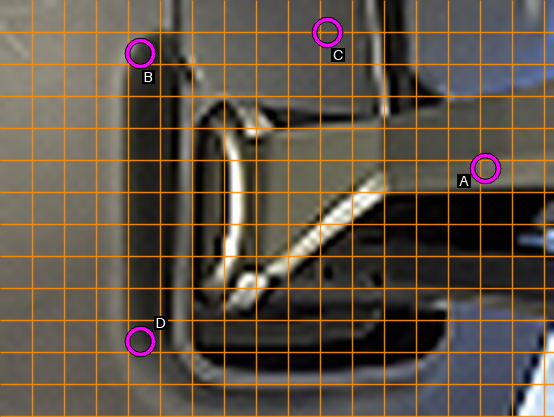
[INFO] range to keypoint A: 22.5 cm
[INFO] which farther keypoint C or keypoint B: keypoint C
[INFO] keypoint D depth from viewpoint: 39.2 cm
